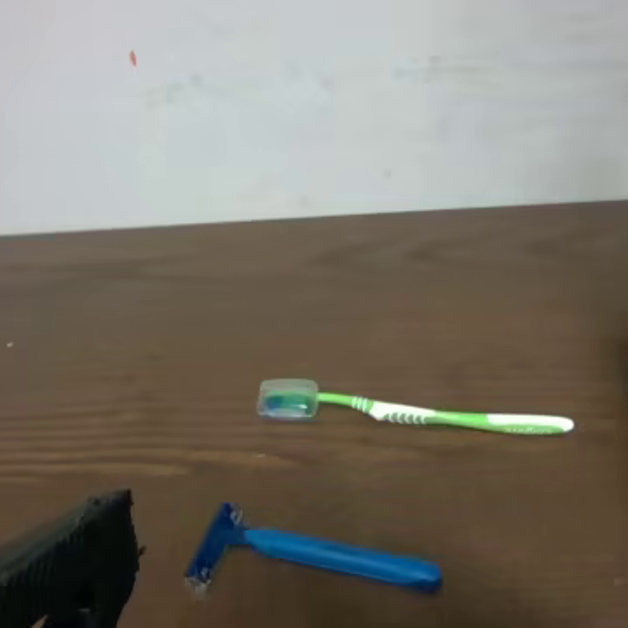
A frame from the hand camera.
As pictured, are the gripper fingers to the left or the right of the toothbrush at (x=292, y=398)?
Answer:
right
Moving forward 17 cm, would the gripper's fingertips stop short of the toothbrush at (x=292, y=398)? Write 1 for yes and 0 for no.
Answer:
1
